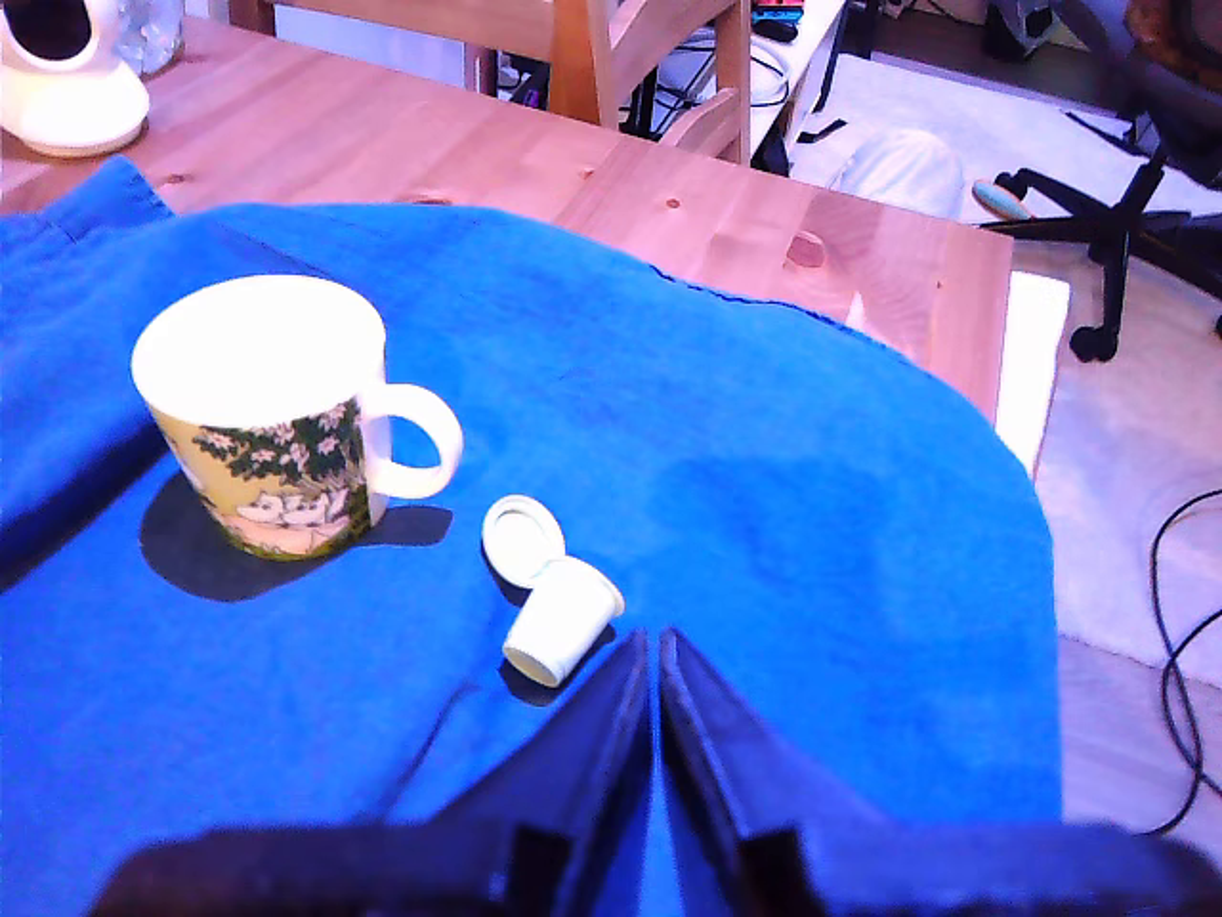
gripper aperture needed for the patterned mug?
about 7.9 cm
Tell me how far into the scene the pale capsule sits, measured from the camera.
about 30.0 cm
